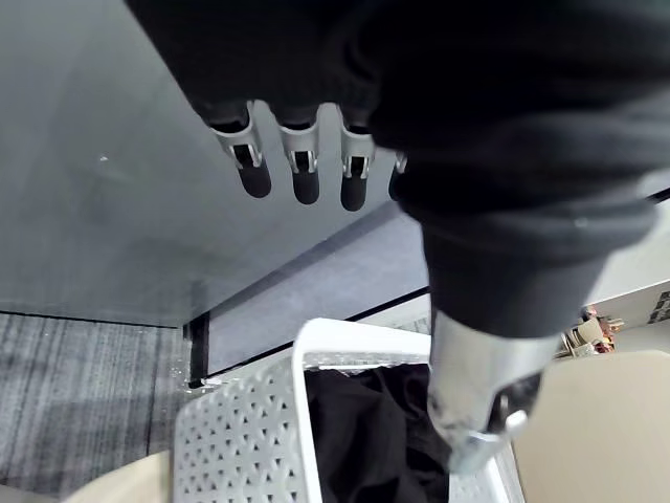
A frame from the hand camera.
What's the distance to the surface at x=302, y=64 from the camera position in inches?
2.4 inches.
Give me the depth of the surface at x=444, y=421. [inches]
4.0 inches.
What's the depth to the surface at x=292, y=126 in inches?
5.3 inches.
